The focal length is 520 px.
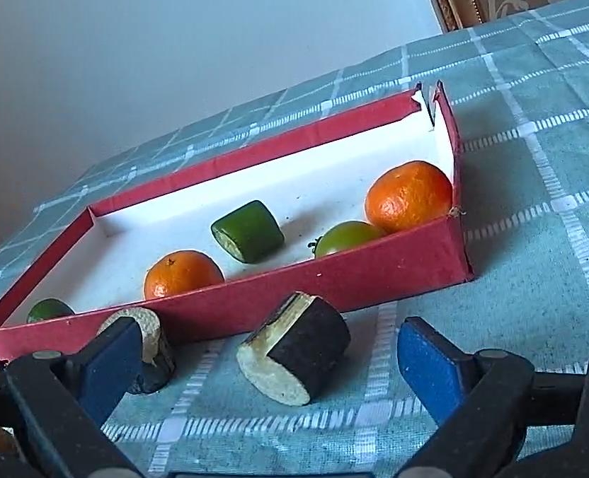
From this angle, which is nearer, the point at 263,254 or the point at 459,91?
the point at 263,254

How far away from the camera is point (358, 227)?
241mm

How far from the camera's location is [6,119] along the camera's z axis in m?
0.959

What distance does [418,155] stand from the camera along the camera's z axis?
34.9 cm

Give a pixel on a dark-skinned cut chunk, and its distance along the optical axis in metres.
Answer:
(296, 357), 0.191 metres

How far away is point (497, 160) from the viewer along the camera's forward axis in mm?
305

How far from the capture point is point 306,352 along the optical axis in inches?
7.67

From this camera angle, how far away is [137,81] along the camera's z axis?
0.940 metres

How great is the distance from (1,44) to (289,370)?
1.012 meters

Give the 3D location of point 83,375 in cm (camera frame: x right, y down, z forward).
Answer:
(-4.3, 2.9, 10.0)

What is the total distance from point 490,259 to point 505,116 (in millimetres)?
170

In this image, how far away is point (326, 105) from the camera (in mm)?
561

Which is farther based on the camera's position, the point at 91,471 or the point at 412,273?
the point at 412,273

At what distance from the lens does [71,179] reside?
102.0cm

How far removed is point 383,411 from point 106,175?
0.662 metres

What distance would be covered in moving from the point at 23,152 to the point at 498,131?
96.6 centimetres

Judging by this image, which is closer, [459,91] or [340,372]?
[340,372]

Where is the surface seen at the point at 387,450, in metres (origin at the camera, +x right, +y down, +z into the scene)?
(0.031, 0.071, 0.165)
